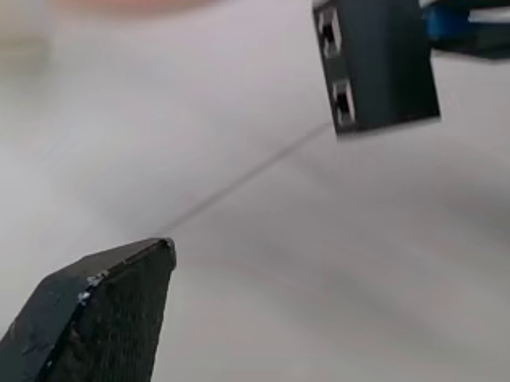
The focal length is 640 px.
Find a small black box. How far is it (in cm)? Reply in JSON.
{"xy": [373, 42], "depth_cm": 26.1}
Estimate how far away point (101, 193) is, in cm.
31.6
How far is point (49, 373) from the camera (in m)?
0.062
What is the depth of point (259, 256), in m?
0.301
